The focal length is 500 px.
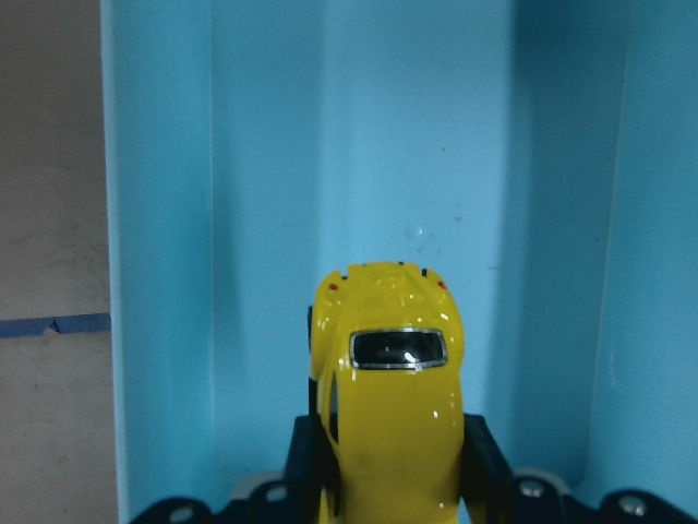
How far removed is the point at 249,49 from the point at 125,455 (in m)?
0.198

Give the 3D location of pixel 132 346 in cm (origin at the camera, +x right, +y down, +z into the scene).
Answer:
(-8.3, 3.3, 18.8)

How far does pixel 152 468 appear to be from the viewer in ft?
0.688

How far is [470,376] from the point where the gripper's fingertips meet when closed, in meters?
0.140

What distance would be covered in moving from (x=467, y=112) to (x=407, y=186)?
49 millimetres

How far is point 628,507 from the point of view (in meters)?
0.102

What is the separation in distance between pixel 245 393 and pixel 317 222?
0.106 meters

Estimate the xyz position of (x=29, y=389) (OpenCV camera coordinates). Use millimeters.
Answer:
(-187, 75, 288)

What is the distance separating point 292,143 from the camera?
0.876 ft

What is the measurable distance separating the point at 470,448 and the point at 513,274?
0.164 m

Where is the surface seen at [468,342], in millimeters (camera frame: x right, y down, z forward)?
(64, 47, 285)

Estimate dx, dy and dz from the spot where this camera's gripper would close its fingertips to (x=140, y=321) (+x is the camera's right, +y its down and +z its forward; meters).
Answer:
(-0.094, -0.036, 0.034)

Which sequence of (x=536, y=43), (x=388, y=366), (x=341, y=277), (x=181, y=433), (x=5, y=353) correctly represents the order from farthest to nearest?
(x=5, y=353) → (x=536, y=43) → (x=181, y=433) → (x=341, y=277) → (x=388, y=366)

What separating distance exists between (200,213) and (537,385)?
210 mm

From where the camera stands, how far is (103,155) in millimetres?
269

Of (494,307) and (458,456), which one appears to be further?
(494,307)

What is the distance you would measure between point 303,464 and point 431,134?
194 millimetres

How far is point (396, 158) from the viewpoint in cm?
26.9

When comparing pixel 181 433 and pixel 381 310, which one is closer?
pixel 381 310

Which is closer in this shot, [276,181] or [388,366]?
[388,366]

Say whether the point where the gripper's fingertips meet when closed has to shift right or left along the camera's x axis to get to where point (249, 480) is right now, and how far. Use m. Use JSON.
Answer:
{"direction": "left", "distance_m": 0.035}

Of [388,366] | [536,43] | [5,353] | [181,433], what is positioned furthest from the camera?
[5,353]

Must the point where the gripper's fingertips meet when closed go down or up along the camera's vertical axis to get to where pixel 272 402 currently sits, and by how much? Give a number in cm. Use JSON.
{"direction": "down", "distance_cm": 2.2}

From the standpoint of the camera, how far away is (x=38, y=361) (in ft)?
0.937

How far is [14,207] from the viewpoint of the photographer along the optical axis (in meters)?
0.273

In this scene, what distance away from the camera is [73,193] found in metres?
0.272

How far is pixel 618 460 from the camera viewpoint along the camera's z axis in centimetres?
27.5
